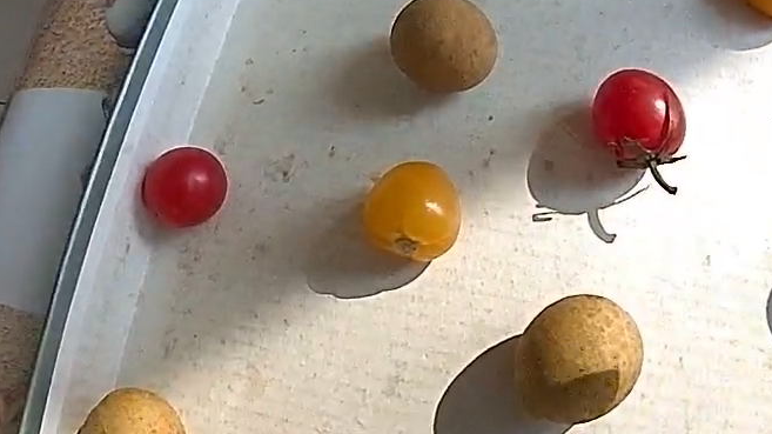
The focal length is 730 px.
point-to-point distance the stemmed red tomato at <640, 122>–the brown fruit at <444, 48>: 1.9 in
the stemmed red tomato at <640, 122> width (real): 0.9 in
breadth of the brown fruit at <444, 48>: 1.0 in
